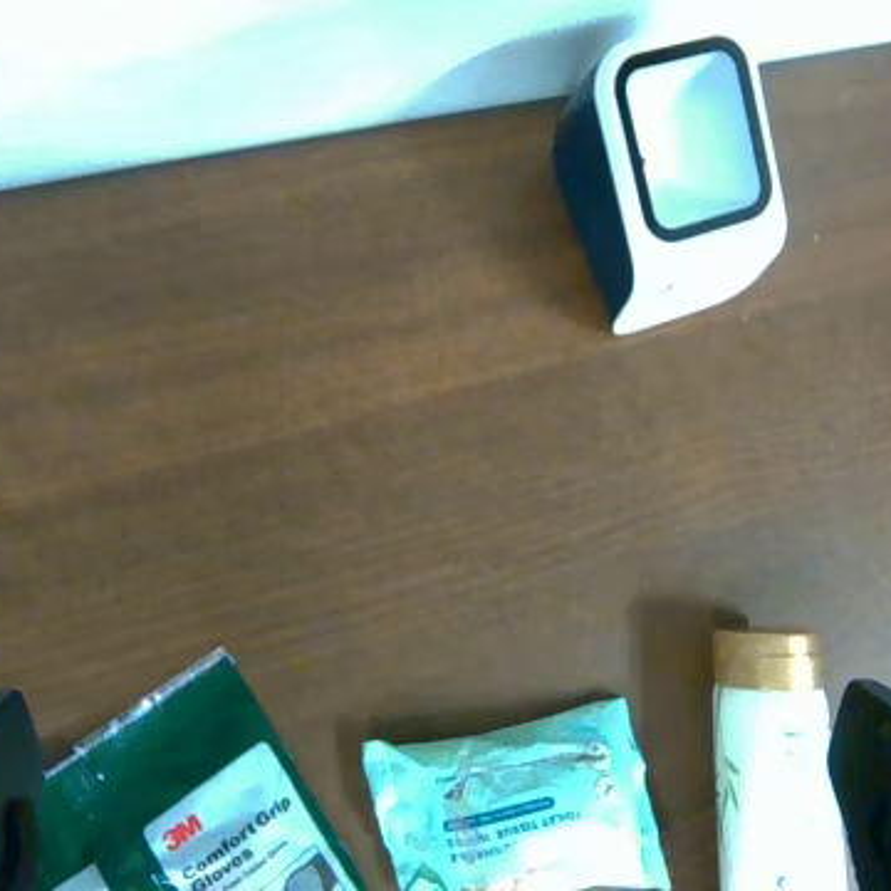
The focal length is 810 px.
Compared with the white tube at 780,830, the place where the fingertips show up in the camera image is higher.
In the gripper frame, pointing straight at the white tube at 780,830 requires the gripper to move down.
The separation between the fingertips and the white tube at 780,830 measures 331 mm.
